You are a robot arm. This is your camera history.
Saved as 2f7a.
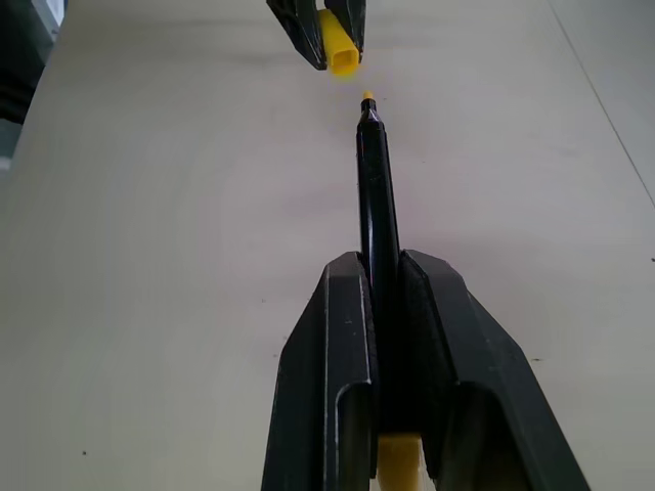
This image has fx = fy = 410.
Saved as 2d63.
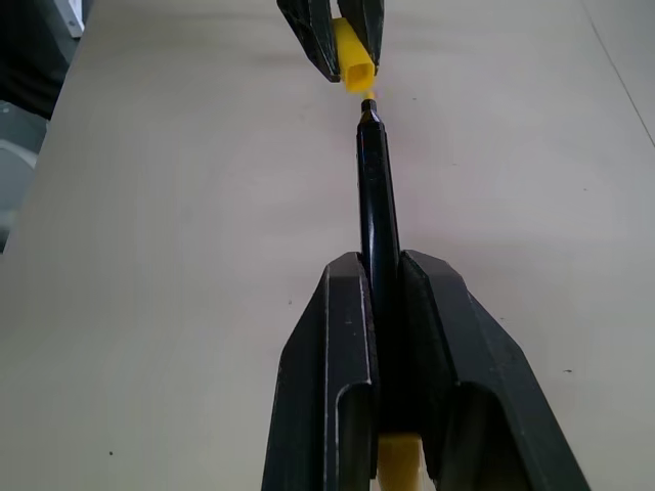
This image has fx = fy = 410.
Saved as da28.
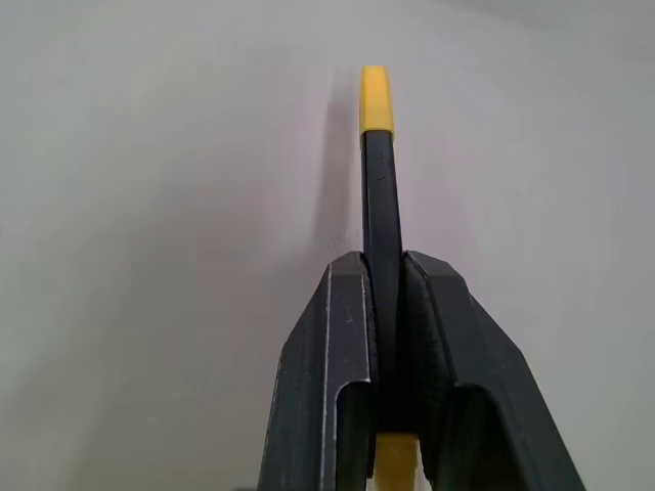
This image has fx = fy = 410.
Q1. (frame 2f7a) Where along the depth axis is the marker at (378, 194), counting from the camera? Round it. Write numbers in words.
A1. ten centimetres

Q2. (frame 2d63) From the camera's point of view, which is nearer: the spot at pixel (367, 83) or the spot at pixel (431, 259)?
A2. the spot at pixel (431, 259)

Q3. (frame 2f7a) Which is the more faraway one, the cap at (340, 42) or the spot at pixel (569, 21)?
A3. the spot at pixel (569, 21)

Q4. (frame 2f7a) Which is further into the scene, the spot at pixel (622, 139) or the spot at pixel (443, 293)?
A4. the spot at pixel (622, 139)

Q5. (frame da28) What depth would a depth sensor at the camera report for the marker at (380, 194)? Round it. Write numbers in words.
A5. ten centimetres

